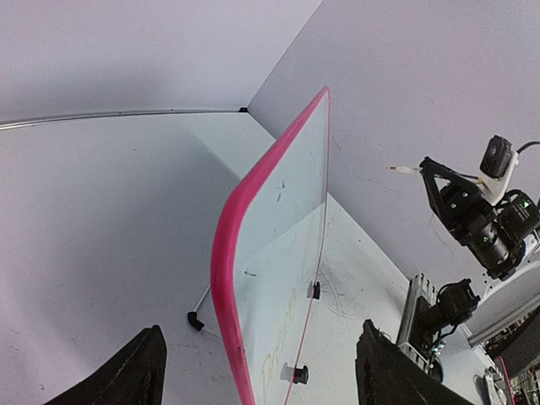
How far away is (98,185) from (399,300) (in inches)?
26.78

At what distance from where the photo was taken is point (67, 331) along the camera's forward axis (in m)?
0.224

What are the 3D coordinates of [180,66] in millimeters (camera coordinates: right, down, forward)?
(-186, -298, 590)

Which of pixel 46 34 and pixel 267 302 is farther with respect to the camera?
pixel 46 34

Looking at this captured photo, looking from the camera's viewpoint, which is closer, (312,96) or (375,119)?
(375,119)

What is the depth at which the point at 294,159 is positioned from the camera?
16.0 centimetres

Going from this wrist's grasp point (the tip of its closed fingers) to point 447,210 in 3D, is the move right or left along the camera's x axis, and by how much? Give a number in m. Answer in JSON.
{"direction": "right", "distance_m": 0.232}

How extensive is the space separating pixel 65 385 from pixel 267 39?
82.2cm

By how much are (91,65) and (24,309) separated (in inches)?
16.85

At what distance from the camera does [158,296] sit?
31.7cm

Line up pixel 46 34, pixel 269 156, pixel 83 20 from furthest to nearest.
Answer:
1. pixel 83 20
2. pixel 46 34
3. pixel 269 156

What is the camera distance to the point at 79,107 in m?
0.477

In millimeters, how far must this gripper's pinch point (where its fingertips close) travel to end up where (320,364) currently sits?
351

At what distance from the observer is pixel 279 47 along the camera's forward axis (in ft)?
2.528

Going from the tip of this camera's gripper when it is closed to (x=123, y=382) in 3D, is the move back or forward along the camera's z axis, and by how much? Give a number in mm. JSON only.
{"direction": "back", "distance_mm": 30}

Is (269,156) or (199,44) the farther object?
(199,44)

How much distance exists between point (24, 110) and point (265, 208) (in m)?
0.536

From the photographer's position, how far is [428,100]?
0.624m

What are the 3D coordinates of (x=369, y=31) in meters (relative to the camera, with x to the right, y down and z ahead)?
(0.291, -0.453, 0.660)

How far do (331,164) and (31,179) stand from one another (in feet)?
2.381

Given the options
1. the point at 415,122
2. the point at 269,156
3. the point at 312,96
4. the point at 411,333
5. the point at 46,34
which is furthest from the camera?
the point at 312,96

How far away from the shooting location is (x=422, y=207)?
694 millimetres

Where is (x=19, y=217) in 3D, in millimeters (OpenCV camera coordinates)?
(-297, 24, 264)

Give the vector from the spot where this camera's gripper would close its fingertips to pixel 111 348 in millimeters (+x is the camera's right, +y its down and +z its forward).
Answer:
(-157, 104, 148)

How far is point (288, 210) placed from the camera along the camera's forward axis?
0.532ft

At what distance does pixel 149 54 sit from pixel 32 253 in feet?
1.439

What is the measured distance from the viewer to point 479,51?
513mm
